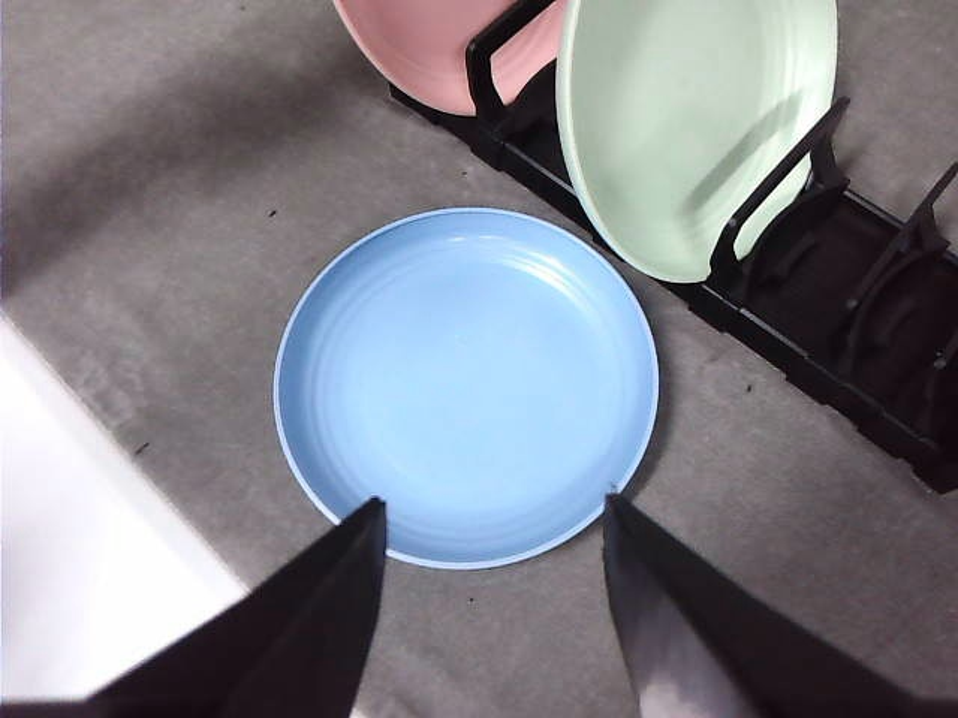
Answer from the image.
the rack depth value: 361 millimeters
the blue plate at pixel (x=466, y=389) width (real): 197 millimeters
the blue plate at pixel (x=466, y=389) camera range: 370 millimeters
